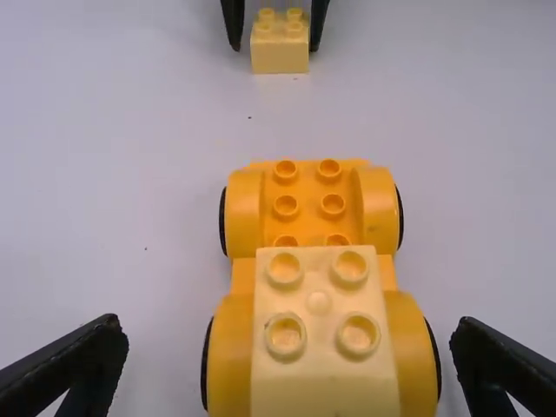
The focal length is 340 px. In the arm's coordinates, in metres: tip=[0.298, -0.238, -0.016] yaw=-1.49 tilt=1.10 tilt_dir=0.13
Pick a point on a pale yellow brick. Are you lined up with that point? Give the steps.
Pale yellow brick: at (322, 373)
Where the gripper would land, going straight down: (287, 334)
Offset right in the image ≈ 0.009 m
Offset up in the image ≈ -0.013 m
Image right, in the arm's axes = (cos(yaw), sin(yaw)) = (cos(-1.49), sin(-1.49)) = (0.081, -0.997)
Image up, in the arm's axes = (-sin(yaw), cos(yaw)) = (0.997, 0.081)
Move = offset right × image right + offset up × image up = 0.009 × (0.081, -0.997) + (-0.013) × (0.997, 0.081) = (-0.012, -0.010) m
Target = tip + move = (0.298, -0.238) + (-0.012, -0.010) = (0.286, -0.248) m
Distance to move = √((-0.012)² + (-0.010)²) = 0.016 m
Lined up (within 0.02 m)? 0.016 < 0.02, so yes
